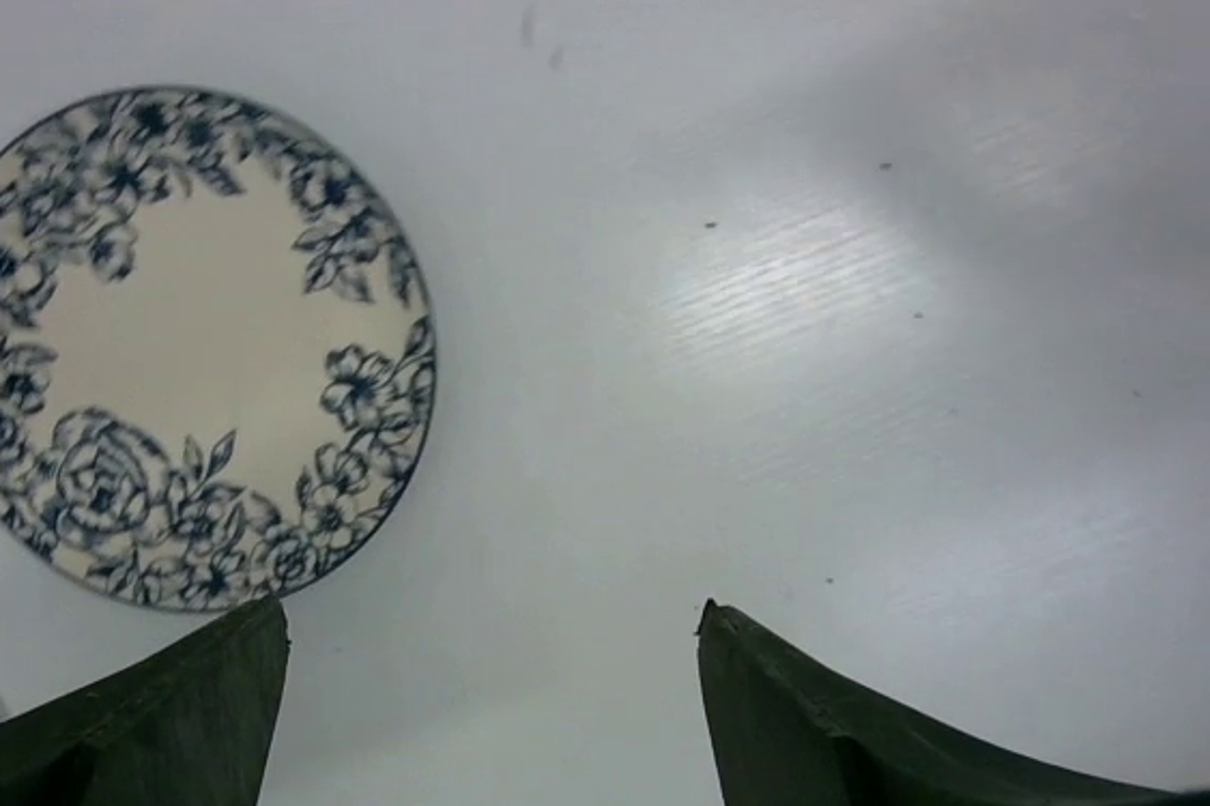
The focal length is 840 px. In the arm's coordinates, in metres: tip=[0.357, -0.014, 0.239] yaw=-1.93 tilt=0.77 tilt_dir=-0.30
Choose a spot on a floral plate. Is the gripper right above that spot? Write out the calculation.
Floral plate: pixel (181, 334)
Spot straight below the gripper: (546, 506)
Offset right in the image ≈ -0.158 m
Offset up in the image ≈ 0.077 m
Image right, in the arm's axes = (cos(yaw), sin(yaw)) = (cos(-1.93), sin(-1.93)) = (-0.352, -0.936)
Image up, in the arm's axes = (-sin(yaw), cos(yaw)) = (0.936, -0.352)
Move = offset right · image right + offset up · image up = -0.158 · (-0.352, -0.936) + 0.077 · (0.936, -0.352) = (0.128, 0.121) m
Target = tip + move = (0.357, -0.014) + (0.128, 0.121) = (0.485, 0.107) m
Distance to move = √(0.128² + 0.121²) = 0.176 m
Lined up (within 0.02 m)? 0.176 ≥ 0.02, so no
